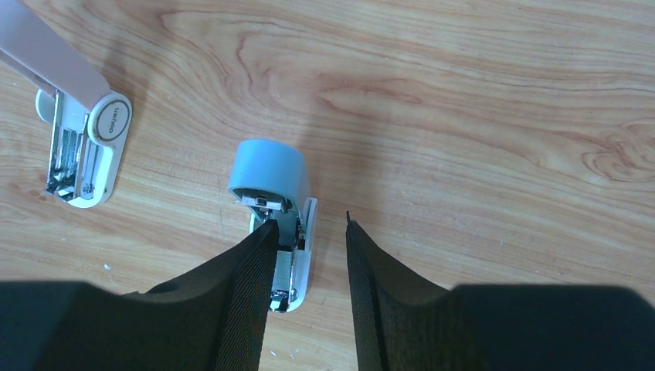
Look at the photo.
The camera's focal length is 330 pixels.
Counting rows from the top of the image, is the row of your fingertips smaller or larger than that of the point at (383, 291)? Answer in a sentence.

The row number is smaller for the fingertips.

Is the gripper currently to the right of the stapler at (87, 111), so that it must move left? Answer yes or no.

yes

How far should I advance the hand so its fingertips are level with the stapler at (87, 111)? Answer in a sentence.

Moving straight along its axis, the tool tip reaches the level of the stapler at (87, 111) after 33 millimetres.

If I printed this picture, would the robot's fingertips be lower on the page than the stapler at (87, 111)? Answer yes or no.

Yes.

